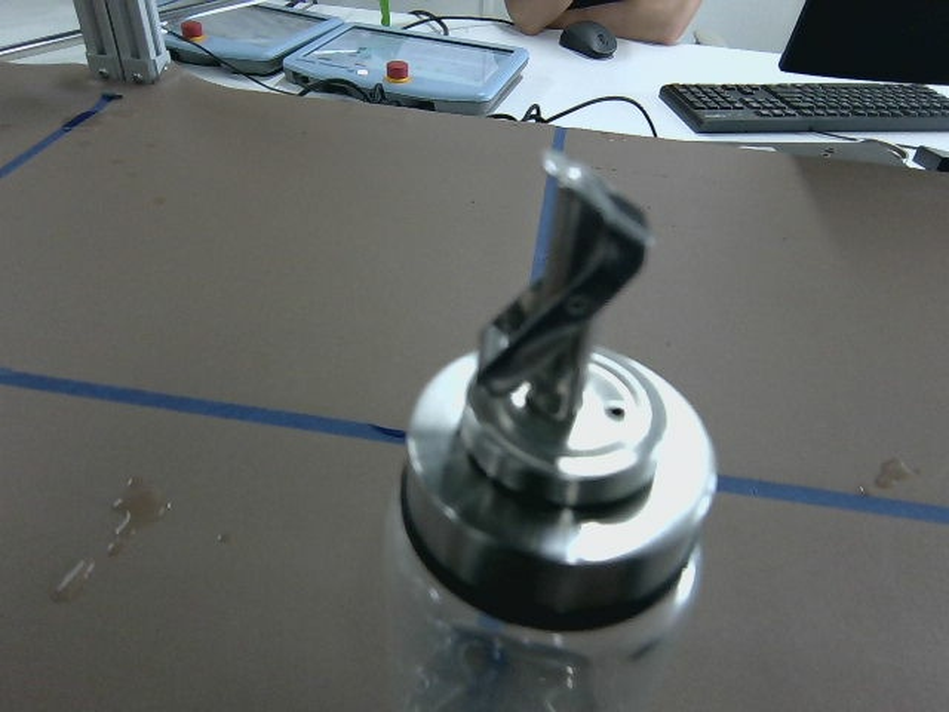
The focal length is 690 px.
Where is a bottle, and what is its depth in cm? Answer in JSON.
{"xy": [549, 511], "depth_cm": 11.0}
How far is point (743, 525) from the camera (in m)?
0.306
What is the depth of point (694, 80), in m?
1.049
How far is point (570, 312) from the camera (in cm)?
9.5
